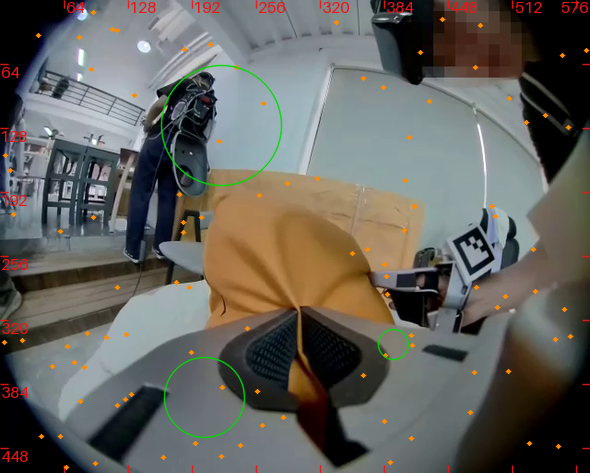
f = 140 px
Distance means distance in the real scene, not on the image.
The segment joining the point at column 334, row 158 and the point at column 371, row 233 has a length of 67.8 cm.
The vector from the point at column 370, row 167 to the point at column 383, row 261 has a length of 71.9 cm.
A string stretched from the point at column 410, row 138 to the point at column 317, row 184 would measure 99.0 cm.
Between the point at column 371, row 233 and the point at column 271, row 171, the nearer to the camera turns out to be the point at column 371, row 233.
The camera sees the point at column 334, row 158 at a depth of 101.4 cm.
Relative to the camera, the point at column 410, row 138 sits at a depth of 83.8 cm.
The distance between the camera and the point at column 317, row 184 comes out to 83.4 cm.
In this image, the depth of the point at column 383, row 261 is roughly 73.2 cm.
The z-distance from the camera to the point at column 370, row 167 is 94.7 cm.
